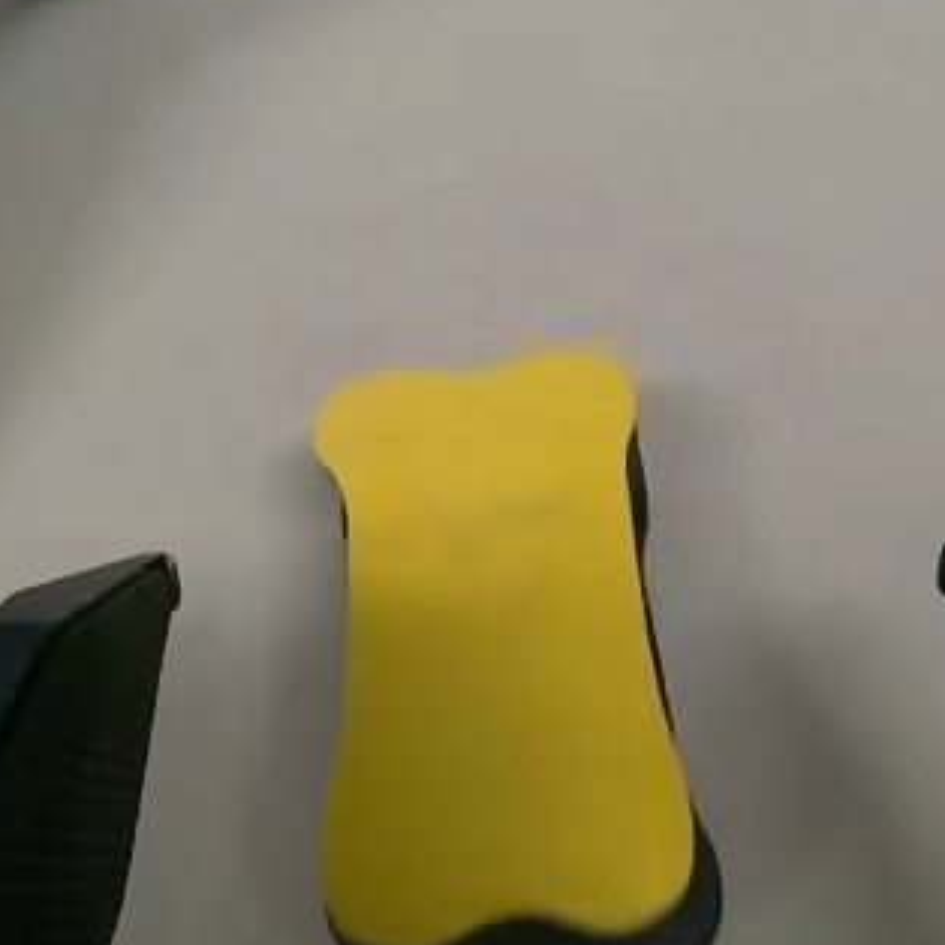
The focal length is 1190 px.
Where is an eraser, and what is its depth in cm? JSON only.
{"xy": [510, 675], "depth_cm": 11.1}
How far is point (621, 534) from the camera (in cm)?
11.9
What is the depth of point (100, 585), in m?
0.089
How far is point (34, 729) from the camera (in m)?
0.071
